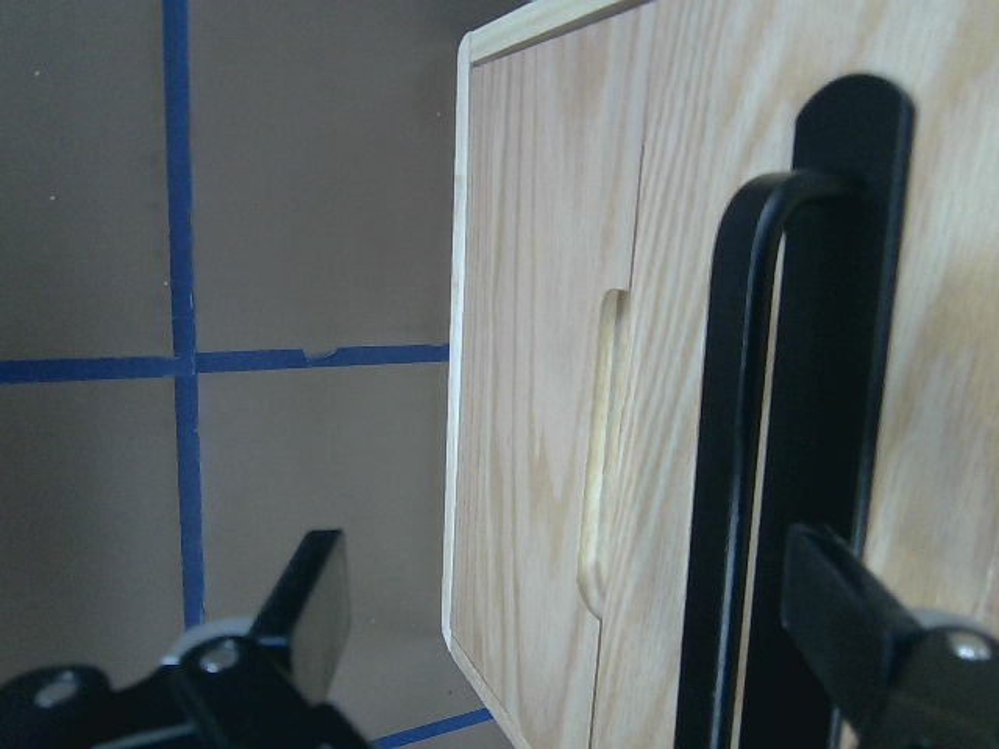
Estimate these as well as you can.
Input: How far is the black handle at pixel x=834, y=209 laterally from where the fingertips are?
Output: Should be 6.0 centimetres to the right.
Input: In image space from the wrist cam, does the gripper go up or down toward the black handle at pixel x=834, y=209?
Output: Direction: up.
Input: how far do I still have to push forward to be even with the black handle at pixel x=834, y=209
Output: Approximately 2.1 centimetres.
